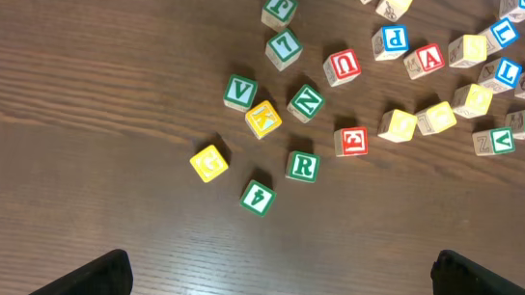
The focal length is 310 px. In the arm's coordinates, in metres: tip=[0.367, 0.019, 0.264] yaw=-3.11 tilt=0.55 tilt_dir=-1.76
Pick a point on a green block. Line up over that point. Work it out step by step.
Green block: at (259, 197)
Spot straight below the gripper: (247, 206)
Gap right in the picture ≈ 0.012 m
Gap up in the picture ≈ 0.011 m
Picture right, in the arm's axes = (cos(yaw), sin(yaw)) = (cos(-3.11), sin(-3.11)) = (-1.000, -0.032)
Picture up, in the arm's axes = (-sin(yaw), cos(yaw)) = (0.032, -1.000)
Move = gap right × picture right + gap up × picture up = 0.012 × (-1.000, -0.032) + 0.011 × (0.032, -1.000) = (-0.012, -0.011) m
Target = tip + move = (0.367, 0.019) + (-0.012, -0.011) = (0.355, 0.008) m
Distance to move = √((-0.012)² + (-0.011)²) = 0.016 m
Lined up to begin with (within 0.02 m)? 0.016 < 0.02, so yes
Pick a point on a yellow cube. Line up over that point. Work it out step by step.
Yellow cube: at (209, 163)
Spot straight below the gripper: (247, 206)
Gap right in the picture ≈ -0.040 m
Gap up in the picture ≈ 0.045 m
Picture right, in the arm's axes = (cos(yaw), sin(yaw)) = (cos(-3.11), sin(-3.11)) = (-1.000, -0.032)
Picture up, in the arm's axes = (-sin(yaw), cos(yaw)) = (0.032, -1.000)
Move = gap right × picture right + gap up × picture up = -0.040 × (-1.000, -0.032) + 0.045 × (0.032, -1.000) = (0.041, -0.044) m
Target = tip + move = (0.367, 0.019) + (0.041, -0.044) = (0.408, -0.025) m
Distance to move = √(0.041² + (-0.044)²) = 0.060 m
Lined up to begin with (within 0.02 m)? 0.060 ≥ 0.02, so no
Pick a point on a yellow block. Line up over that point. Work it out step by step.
Yellow block: at (441, 115)
Spot straight below the gripper: (247, 206)
Gap right in the picture ≈ 0.224 m
Gap up in the picture ≈ 0.107 m
Picture right, in the arm's axes = (cos(yaw), sin(yaw)) = (cos(-3.11), sin(-3.11)) = (-1.000, -0.032)
Picture up, in the arm's axes = (-sin(yaw), cos(yaw)) = (0.032, -1.000)
Move = gap right × picture right + gap up × picture up = 0.224 × (-1.000, -0.032) + 0.107 × (0.032, -1.000) = (-0.221, -0.114) m
Target = tip + move = (0.367, 0.019) + (-0.221, -0.114) = (0.146, -0.095) m
Distance to move = √((-0.221)² + (-0.114)²) = 0.249 m
Lined up to begin with (within 0.02 m)? 0.249 ≥ 0.02, so no
